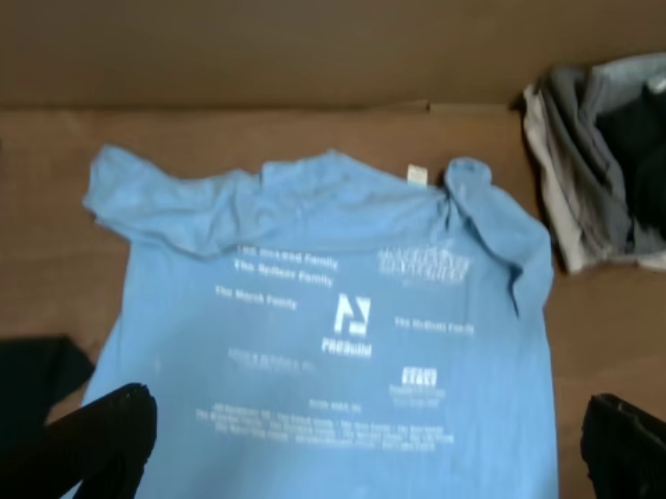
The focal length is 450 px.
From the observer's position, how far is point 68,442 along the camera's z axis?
0.073 meters

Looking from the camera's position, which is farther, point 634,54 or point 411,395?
point 634,54

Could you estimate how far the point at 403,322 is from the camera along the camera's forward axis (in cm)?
51.9

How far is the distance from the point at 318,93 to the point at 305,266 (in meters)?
0.219

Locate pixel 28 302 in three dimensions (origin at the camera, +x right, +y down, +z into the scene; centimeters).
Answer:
(-28.9, 5.1, 45.4)

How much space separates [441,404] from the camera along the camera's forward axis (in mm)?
499

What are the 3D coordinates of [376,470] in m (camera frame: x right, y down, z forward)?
(0.046, 0.231, 0.466)

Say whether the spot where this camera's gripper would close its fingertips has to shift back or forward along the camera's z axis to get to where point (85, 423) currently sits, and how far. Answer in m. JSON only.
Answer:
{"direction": "back", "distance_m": 0.017}

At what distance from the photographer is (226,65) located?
49.0 centimetres

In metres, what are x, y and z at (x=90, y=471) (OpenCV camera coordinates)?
(-0.041, 0.038, 0.079)

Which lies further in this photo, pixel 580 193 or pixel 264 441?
pixel 580 193

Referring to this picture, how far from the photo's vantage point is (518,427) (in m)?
0.507

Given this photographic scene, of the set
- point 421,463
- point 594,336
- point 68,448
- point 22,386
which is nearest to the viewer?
point 68,448

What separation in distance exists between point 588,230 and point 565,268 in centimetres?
5.9

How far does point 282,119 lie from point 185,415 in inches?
13.86

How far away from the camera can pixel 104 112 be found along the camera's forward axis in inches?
20.66

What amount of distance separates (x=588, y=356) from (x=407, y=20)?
0.463 meters

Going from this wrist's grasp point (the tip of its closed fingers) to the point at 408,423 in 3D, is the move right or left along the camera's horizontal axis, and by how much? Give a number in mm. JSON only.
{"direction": "right", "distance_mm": 76}

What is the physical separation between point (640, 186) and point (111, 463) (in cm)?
61.7

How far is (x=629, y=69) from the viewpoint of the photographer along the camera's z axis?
1.889 feet

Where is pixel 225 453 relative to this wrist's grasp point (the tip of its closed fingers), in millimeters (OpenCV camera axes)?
(-111, 165, 351)

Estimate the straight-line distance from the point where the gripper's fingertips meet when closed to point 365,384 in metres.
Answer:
0.411

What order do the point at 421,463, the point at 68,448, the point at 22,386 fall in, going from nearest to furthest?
the point at 68,448
the point at 22,386
the point at 421,463

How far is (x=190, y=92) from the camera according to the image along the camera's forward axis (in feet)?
1.711

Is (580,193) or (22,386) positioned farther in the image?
(580,193)

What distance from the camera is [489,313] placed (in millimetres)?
542

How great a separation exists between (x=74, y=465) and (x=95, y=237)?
45.9 cm
